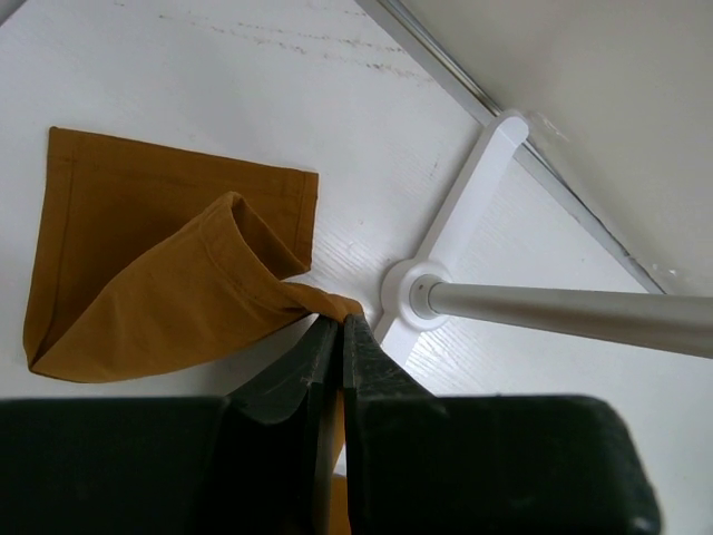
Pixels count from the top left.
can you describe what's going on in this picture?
a dark gripper is at the bottom of the view, with its tips closed around a piece of brown cloth that's partly folded over. next to it, a pale metal pole rises from a white foot on a scuffed white surface. a plain pale panel with a shiny metal edge fills the top right corner.
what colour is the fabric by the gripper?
it's a brownish orange, kind of like mustard or caramel.
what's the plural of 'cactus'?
cacti or cactuses
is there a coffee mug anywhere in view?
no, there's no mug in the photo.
Estimate the real-world distance between the rack post at pixel [557, 312] and pixel [333, 29]. Use inches.
11.2 inches.
Quick sanity check: the rack post at pixel [557, 312] more than 3 inches out from the camera?
Yes.
depth check: pixel [676, 297] beyond pixel [301, 163]?
No.
